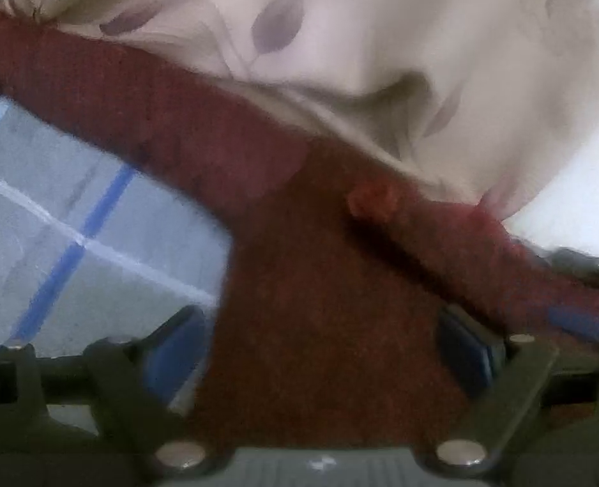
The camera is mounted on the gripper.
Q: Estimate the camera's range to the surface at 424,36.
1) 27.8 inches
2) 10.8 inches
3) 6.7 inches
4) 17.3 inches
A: 4) 17.3 inches
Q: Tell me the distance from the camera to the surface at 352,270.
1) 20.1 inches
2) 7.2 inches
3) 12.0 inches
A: 3) 12.0 inches
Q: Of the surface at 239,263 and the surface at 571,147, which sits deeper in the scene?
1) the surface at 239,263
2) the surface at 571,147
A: 2) the surface at 571,147
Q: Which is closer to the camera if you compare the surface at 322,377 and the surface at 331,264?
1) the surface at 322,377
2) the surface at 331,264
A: 1) the surface at 322,377
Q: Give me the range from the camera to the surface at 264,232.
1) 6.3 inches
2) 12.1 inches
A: 2) 12.1 inches
